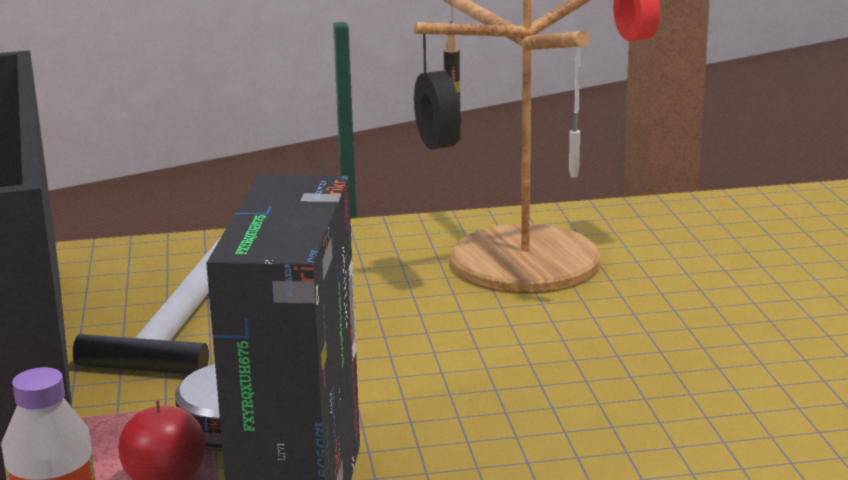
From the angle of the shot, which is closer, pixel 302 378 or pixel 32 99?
pixel 302 378

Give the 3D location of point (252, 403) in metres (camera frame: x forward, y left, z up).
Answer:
(0.873, 0.106, -0.101)

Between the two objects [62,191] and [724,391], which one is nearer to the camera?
[724,391]

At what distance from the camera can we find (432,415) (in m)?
1.095

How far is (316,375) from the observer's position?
2.825ft

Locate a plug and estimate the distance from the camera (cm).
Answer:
(574, 148), 121.5 cm

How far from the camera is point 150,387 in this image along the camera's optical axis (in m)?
1.147

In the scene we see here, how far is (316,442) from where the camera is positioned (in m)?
0.879

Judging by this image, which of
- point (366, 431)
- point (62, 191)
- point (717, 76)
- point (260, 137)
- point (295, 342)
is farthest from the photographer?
point (717, 76)

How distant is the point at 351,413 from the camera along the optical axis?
1.005m

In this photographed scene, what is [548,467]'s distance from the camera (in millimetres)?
1022

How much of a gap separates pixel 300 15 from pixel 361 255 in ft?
9.114

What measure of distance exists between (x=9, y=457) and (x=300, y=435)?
0.180 metres

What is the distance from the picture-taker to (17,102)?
1288 mm

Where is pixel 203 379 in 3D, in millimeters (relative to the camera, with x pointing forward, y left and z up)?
(1083, 170, -107)

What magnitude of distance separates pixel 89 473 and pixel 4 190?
202mm

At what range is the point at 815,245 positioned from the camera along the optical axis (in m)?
1.391

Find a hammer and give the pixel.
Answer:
(154, 336)

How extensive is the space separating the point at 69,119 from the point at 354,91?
0.870 m
